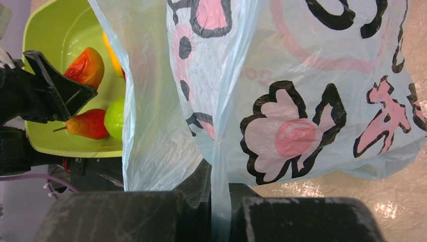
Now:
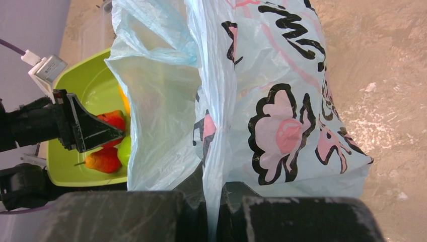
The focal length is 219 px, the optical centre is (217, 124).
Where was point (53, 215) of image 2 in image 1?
on the gripper
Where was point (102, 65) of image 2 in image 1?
[84, 3]
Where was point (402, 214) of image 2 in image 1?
out of view
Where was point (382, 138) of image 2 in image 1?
out of view
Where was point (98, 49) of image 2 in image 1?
out of view
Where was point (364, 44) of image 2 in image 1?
out of view
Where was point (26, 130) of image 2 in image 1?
moved
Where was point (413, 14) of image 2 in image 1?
out of view
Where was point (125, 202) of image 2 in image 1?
on the gripper
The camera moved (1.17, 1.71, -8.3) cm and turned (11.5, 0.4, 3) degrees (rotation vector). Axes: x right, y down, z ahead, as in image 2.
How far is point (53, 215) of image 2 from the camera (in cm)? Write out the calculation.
Match in image 1: it moves with the camera, so can't triangulate
Estimated depth: about 3.1 cm
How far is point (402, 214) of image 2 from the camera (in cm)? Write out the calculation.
Match in image 1: out of view, so can't triangulate
Estimated depth: about 27.5 cm
